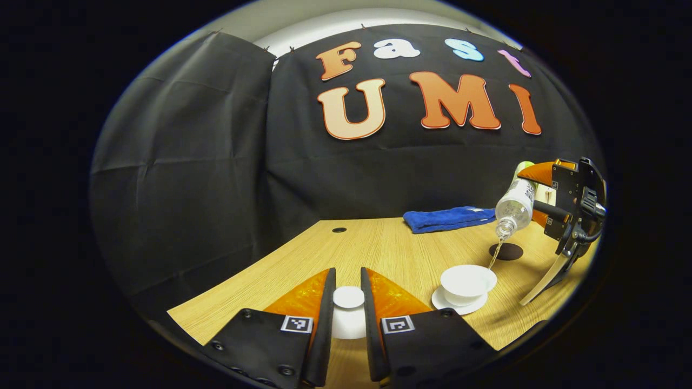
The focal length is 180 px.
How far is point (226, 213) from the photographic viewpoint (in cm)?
53.6

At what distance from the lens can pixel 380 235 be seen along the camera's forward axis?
0.569 m

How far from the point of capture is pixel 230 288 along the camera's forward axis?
26.4 centimetres

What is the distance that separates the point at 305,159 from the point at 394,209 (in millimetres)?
487

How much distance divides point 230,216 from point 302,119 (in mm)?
611

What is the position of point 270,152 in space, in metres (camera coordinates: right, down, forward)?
(-0.405, -0.267, 0.836)

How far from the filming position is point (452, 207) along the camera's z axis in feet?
2.082

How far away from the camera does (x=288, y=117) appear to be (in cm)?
78.2

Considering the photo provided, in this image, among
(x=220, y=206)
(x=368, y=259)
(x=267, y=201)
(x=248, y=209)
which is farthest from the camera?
(x=267, y=201)

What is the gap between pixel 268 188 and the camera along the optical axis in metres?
0.814

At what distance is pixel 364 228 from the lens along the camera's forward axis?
25.89 inches

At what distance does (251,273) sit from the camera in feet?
1.131

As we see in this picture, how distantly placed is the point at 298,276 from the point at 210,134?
0.635m

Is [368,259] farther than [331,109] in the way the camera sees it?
No

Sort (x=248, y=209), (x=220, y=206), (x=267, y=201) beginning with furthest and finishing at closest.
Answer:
(x=267, y=201), (x=248, y=209), (x=220, y=206)

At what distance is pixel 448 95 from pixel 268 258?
3.204 ft

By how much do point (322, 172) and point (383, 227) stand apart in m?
0.384

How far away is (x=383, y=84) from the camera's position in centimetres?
61.8

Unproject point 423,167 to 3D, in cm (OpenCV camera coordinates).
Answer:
(31.5, -13.3, 64.2)

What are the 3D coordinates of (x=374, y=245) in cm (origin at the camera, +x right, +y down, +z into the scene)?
(8.7, 16.7, 48.9)

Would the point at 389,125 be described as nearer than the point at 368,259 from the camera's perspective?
No

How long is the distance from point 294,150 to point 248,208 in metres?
0.387

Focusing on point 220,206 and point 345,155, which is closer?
point 220,206
